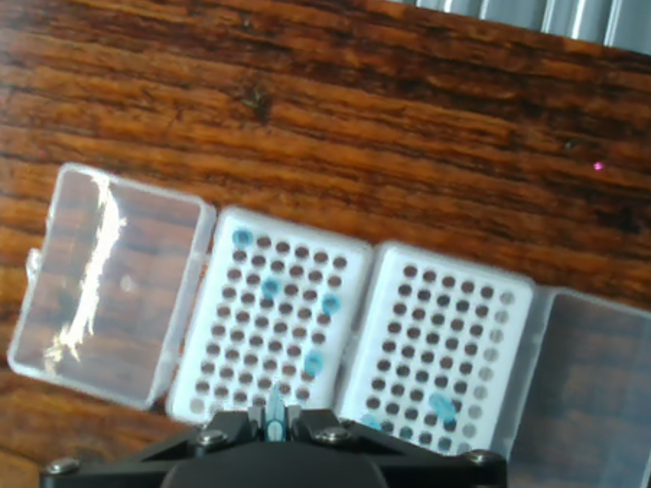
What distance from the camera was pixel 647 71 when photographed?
0.411m

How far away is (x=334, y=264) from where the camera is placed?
13.68 inches

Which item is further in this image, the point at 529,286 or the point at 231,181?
the point at 231,181

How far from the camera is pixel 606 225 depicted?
1.347 feet

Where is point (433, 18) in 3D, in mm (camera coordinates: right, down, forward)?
(66, -138, 403)

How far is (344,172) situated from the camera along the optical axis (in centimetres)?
40.4

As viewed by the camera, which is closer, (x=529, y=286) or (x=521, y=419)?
(x=529, y=286)

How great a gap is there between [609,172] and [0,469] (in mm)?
417

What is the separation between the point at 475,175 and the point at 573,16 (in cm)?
11.3

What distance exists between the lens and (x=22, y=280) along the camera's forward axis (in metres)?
0.395

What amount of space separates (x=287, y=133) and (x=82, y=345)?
18.1 centimetres

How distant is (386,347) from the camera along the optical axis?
0.354m

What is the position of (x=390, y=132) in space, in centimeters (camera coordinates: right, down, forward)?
(4.0, -6.9, 40.4)

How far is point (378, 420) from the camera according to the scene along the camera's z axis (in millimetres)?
350

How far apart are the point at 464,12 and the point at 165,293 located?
0.826 ft

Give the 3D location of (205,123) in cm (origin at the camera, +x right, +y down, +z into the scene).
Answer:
(-7.4, -7.5, 39.9)

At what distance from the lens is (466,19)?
1.328ft

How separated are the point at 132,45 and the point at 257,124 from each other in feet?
0.300

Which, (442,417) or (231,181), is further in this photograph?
(231,181)

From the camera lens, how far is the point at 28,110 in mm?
393
